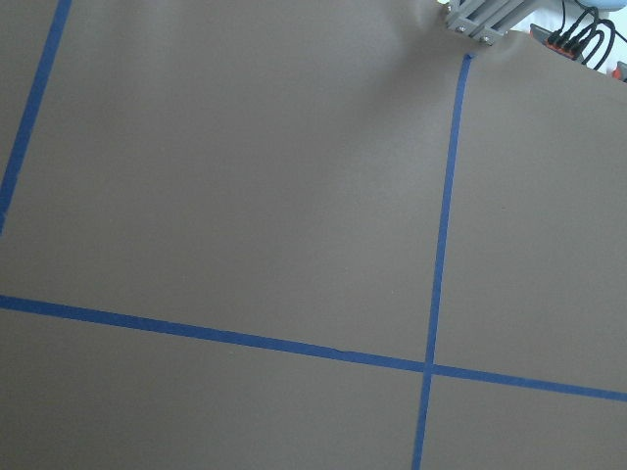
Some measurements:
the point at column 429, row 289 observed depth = 46.7 centimeters.
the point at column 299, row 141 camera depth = 44.1 centimeters.
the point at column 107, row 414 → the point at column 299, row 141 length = 29.0 centimeters.
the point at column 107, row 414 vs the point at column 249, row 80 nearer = The point at column 107, row 414.
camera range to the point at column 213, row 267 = 40.2 centimeters.
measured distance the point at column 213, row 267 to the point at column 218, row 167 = 9.1 centimeters.
